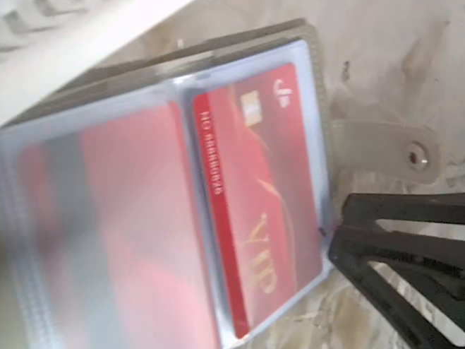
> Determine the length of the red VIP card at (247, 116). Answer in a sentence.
The longest measurement of the red VIP card at (247, 116) is around 8.7 centimetres.
